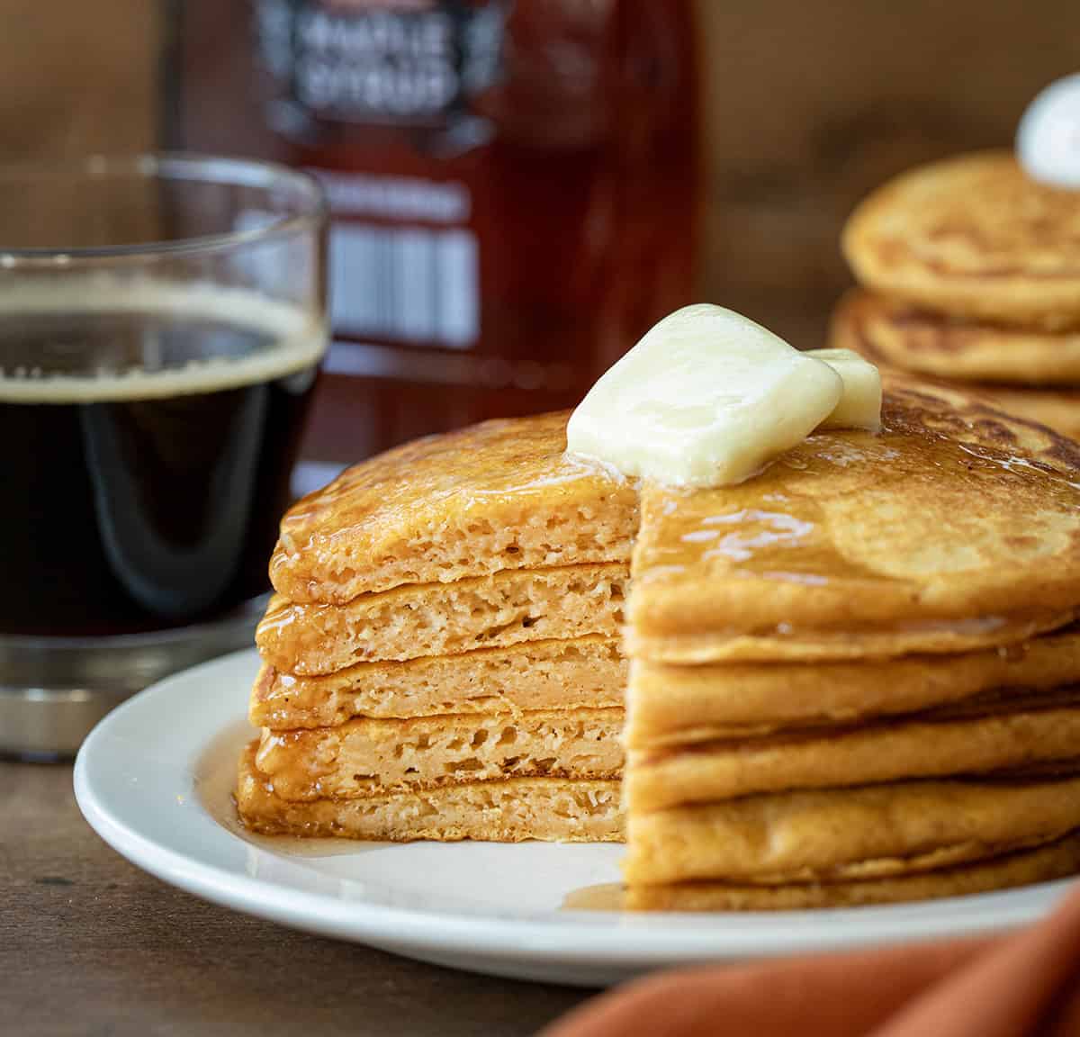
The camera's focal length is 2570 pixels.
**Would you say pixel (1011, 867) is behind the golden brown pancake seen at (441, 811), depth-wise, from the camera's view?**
no

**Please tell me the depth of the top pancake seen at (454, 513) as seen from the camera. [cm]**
I'd say 35.8 cm.

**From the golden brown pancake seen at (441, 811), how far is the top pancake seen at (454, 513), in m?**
About 0.046 m, straight-line.

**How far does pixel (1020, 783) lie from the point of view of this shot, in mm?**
About 323 mm.

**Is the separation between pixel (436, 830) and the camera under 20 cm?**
no

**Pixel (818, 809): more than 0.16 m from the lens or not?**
yes

